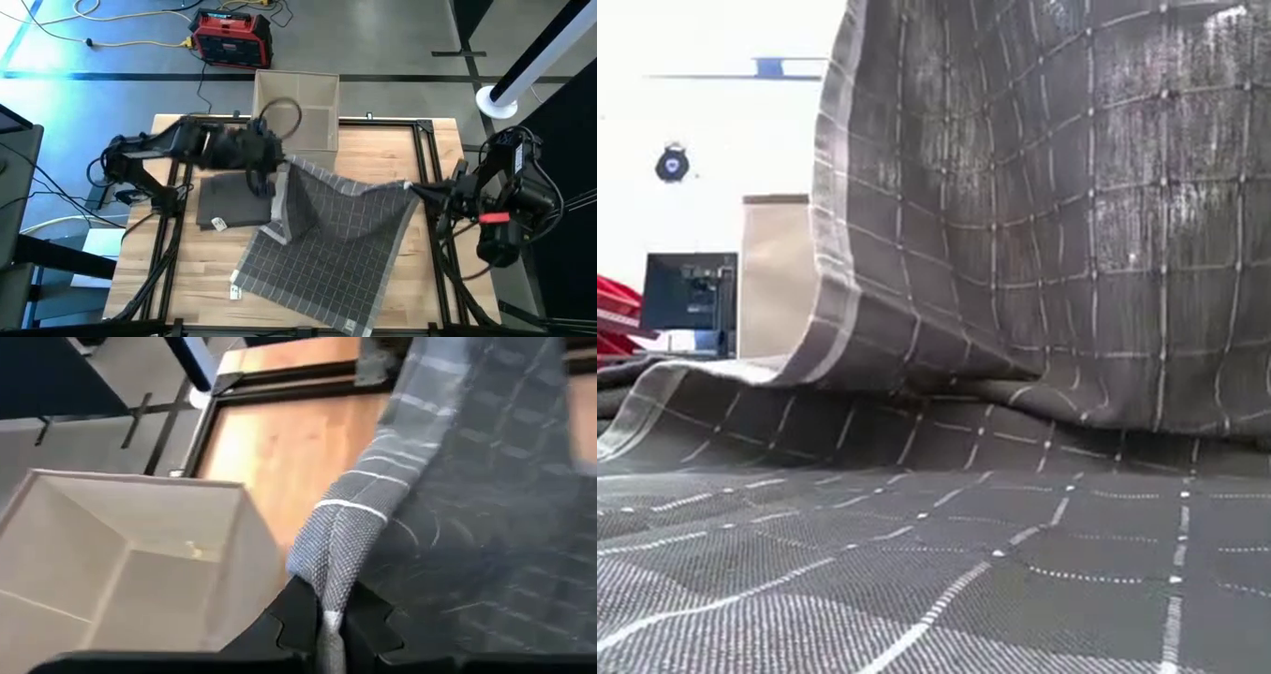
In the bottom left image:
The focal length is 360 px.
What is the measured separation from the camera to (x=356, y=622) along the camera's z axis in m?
0.069

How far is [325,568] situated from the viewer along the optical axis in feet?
0.274

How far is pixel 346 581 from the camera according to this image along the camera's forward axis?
0.262ft

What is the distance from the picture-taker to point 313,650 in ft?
0.195

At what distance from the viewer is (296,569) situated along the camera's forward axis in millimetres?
88

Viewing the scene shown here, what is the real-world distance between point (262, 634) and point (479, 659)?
0.122 feet

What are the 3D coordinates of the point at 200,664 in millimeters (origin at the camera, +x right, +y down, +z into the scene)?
(-9, 15, 33)

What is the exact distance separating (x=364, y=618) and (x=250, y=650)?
25mm

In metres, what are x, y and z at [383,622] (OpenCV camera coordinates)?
(0.016, 0.022, 0.068)

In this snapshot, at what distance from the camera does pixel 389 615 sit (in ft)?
0.233

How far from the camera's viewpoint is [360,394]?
62.6 cm

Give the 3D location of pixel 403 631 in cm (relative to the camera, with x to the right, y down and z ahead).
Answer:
(1.9, 2.3, 6.5)

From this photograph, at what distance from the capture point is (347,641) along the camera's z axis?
0.073 metres

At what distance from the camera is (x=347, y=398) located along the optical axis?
62.7cm

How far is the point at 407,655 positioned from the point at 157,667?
0.125ft
